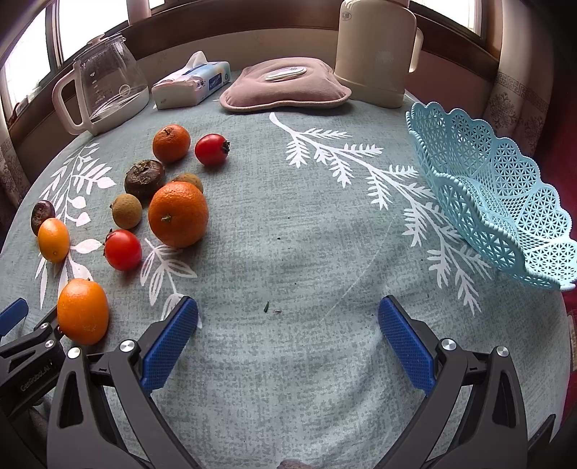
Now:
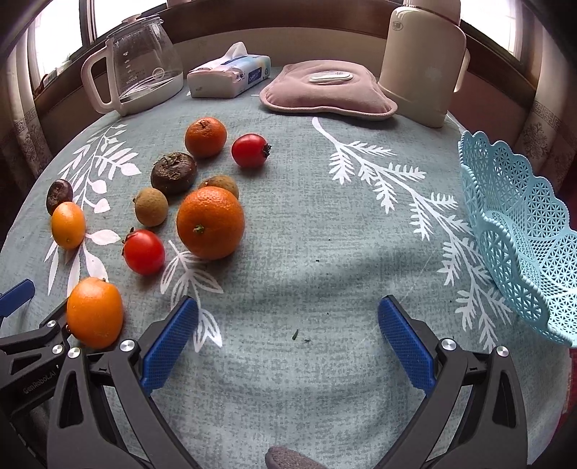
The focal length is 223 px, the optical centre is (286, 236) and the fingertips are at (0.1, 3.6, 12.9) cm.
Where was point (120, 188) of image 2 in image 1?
[98, 200]
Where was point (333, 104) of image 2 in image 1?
[288, 98]
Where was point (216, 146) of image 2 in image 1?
[181, 150]
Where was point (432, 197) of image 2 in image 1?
[390, 169]
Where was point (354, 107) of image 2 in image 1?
[308, 98]
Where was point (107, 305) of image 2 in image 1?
[93, 301]
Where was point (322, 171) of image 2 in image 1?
[279, 158]
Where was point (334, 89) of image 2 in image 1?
[289, 84]
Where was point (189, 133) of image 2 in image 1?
[156, 141]
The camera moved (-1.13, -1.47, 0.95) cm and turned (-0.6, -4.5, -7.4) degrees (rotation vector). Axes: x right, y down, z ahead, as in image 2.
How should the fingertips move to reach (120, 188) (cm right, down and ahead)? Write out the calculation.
In image 1: (98, 200)
Lens distortion: too large to triangulate
Estimated depth ≈ 16.8 cm
Right of the camera ≈ -16.0 cm
Down from the camera ≈ -4.7 cm
Offset = (right, down, depth) − fingertips = (-16.0, -4.7, 16.8) − (0.1, 3.6, 12.9) = (-16.1, -8.3, 3.9) cm
Between the fingers? no
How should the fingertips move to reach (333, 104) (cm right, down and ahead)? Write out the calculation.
In image 1: (288, 98)
Lens distortion: too large to triangulate
Estimated depth ≈ 21.5 cm
Right of the camera ≈ 5.3 cm
Down from the camera ≈ -14.9 cm
Offset = (right, down, depth) − fingertips = (5.3, -14.9, 21.5) − (0.1, 3.6, 12.9) = (5.2, -18.5, 8.6) cm
Between the fingers? no
